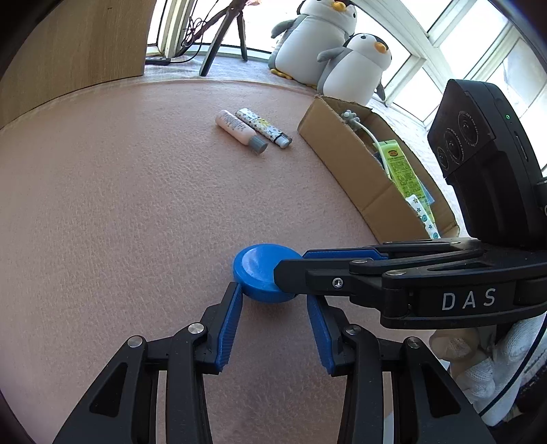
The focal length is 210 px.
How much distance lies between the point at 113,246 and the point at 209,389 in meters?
0.12

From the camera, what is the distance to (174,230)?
0.15 metres

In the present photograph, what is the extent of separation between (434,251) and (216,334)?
0.424 feet

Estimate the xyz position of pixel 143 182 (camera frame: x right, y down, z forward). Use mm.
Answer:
(-115, -45, 157)

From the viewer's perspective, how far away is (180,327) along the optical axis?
0.12 m

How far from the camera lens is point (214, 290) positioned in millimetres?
141

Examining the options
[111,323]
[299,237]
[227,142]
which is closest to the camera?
[111,323]

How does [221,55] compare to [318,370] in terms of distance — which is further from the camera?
[221,55]

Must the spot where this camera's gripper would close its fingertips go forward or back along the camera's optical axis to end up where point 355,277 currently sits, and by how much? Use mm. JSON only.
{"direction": "back", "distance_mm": 50}

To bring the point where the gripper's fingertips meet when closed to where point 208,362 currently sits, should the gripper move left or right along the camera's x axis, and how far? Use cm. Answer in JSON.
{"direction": "left", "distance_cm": 2.4}

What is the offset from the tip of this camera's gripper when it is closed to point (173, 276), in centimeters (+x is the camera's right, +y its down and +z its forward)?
(-7.1, -0.4, 0.4)

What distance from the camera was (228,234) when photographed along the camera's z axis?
166mm

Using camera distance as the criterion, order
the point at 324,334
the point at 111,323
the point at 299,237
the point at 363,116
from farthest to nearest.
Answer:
the point at 363,116 > the point at 299,237 > the point at 111,323 > the point at 324,334

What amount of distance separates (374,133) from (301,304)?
0.34m

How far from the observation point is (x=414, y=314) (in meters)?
0.05

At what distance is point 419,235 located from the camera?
0.18m

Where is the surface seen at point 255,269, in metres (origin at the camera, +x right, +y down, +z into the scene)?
(-0.012, 0.023, 0.129)

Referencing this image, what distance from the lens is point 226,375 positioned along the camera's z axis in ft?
0.38

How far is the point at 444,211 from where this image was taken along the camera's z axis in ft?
0.88

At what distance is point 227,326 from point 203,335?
1.3cm

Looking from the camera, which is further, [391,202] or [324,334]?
[391,202]

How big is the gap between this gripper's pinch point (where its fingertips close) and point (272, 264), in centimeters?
1.5

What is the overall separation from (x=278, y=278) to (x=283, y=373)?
0.08 m

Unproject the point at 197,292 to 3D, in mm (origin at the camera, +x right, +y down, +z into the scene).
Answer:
(-53, 41, 136)

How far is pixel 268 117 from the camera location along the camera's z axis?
27.4 cm

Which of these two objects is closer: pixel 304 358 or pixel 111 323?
pixel 111 323
